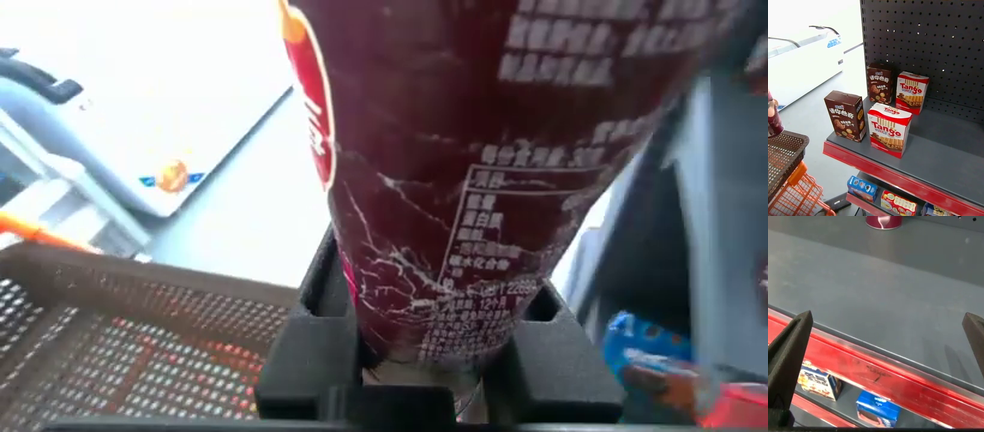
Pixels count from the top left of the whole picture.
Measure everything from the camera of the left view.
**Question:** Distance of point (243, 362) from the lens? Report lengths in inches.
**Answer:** It's about 14.9 in away.

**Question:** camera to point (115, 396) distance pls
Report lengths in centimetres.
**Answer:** It's about 38.0 cm away.

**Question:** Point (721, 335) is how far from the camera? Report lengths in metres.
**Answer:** It's about 0.211 m away.

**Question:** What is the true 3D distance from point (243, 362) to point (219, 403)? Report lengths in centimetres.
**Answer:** Approximately 3.9 cm.

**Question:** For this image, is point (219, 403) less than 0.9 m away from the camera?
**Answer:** Yes.

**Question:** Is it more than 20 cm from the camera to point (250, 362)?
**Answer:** Yes.

